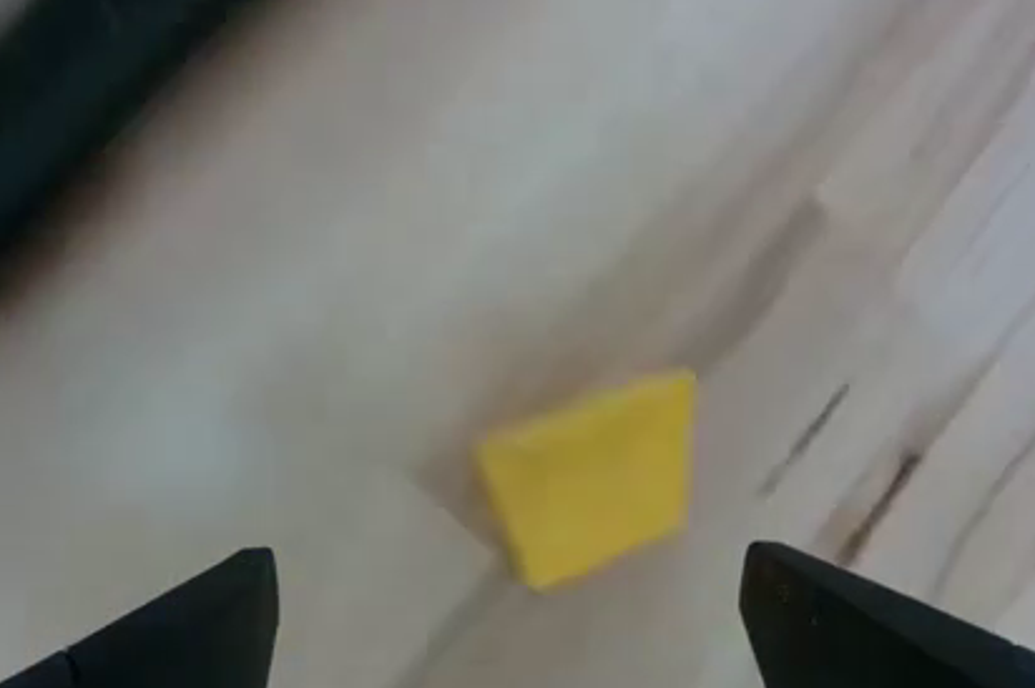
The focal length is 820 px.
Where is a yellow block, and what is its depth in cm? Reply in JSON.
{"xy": [586, 468], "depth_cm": 13.0}
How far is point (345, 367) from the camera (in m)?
0.143
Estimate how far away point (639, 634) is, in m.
0.151
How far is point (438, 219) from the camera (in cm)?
14.5
